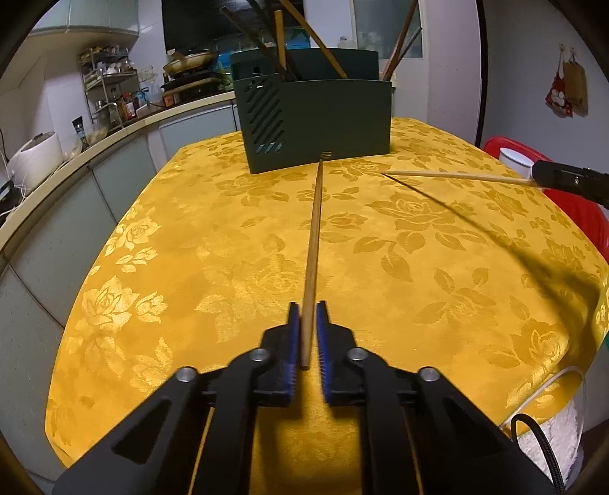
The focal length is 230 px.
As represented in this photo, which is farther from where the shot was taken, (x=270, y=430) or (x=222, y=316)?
(x=222, y=316)

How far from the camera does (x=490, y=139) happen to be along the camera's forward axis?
0.58m

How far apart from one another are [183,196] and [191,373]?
0.855 ft

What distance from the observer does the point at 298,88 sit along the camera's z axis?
229mm

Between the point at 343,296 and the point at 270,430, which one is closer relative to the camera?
the point at 270,430

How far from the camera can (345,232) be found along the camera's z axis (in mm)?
184

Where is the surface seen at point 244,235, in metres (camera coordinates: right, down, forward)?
(-0.050, -0.015, 0.193)

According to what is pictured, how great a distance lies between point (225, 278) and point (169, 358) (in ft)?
0.23

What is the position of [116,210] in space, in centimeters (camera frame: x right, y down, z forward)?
(-67.0, -15.1, 63.3)

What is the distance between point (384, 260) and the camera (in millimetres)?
158

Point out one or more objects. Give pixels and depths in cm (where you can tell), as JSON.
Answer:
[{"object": "yellow floral tablecloth", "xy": [419, 267], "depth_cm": 15.0}, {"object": "pale wooden chopstick", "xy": [457, 176]}, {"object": "long brown chopstick", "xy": [314, 236], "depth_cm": 18.4}, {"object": "dark green utensil holder", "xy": [320, 126], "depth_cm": 26.8}]

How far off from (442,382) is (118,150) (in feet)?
3.41

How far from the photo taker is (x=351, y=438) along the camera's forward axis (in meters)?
0.08

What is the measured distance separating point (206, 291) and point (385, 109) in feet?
1.02

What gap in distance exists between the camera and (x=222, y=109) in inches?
33.00

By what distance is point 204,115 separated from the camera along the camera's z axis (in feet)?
2.74

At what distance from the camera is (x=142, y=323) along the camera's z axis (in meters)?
0.13

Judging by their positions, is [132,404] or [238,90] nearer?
[132,404]
